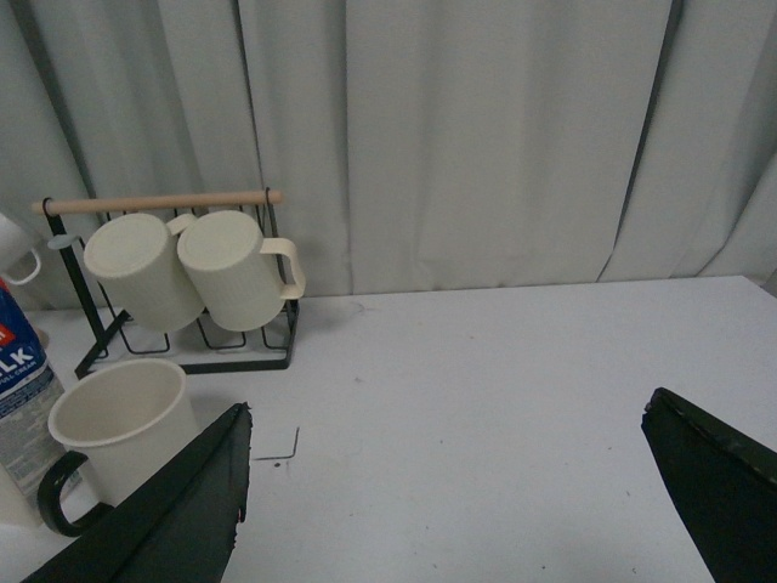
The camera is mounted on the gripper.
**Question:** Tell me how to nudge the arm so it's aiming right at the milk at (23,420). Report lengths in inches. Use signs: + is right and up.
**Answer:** -10.4, -6.8

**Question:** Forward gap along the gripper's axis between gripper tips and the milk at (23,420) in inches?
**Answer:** 6.6

